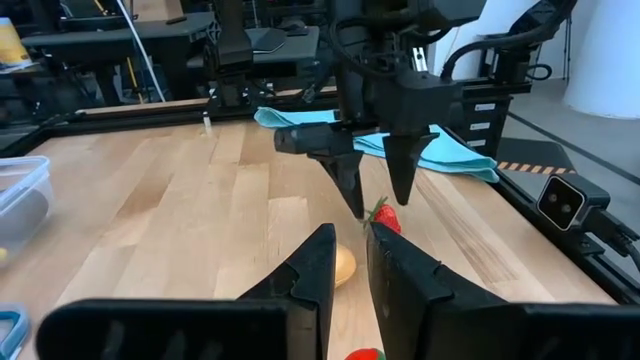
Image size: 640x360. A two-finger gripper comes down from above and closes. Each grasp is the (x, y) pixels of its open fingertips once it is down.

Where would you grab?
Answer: [[328, 276], [367, 277]]

